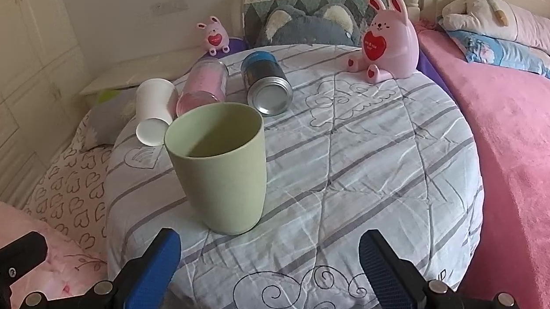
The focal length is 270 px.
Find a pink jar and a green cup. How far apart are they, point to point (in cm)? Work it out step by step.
Pink jar: pixel (206, 80), depth ≈ 36.0 cm
Green cup: pixel (213, 145), depth ≈ 23.0 cm
Offset in the image plane ≈ 10.8 cm
Depth offset = 36.0 - 23.0 = 13.0 cm
Straight-line distance = sqrt(offset in the image plane^2 + depth offset^2) = sqrt(10.8^2 + 13.0^2) = 16.9 cm
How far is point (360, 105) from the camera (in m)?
0.367
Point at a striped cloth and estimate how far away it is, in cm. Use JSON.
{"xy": [360, 156], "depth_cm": 28.9}
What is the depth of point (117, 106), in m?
1.154
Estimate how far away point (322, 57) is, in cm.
51.3
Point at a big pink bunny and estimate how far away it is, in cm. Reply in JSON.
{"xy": [391, 49], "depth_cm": 38.3}
